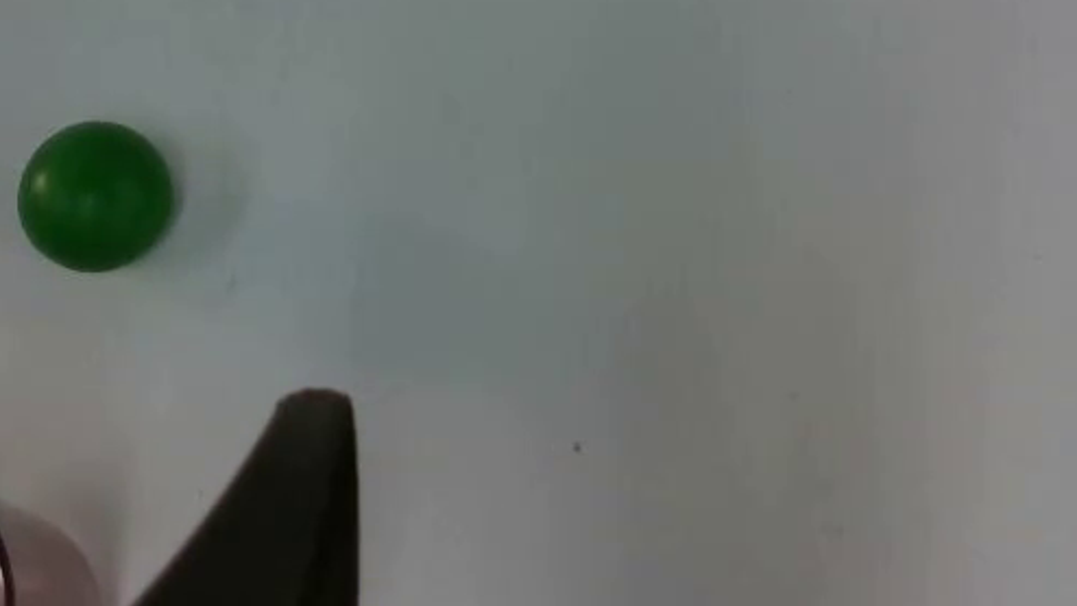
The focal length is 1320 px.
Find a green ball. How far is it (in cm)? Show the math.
Location: (94, 197)
Endpoints: (40, 252), (150, 142)
Size in pixels = sqrt((150 - 40)^2 + (252 - 142)^2) = 156 px
Actual size: about 4.4 cm
Depth = focal length * actual size / size in pixels = 1320 * 4.4 / 156 = 37.2 cm
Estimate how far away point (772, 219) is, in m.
0.41
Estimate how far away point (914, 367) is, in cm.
39.2
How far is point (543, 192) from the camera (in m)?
0.42
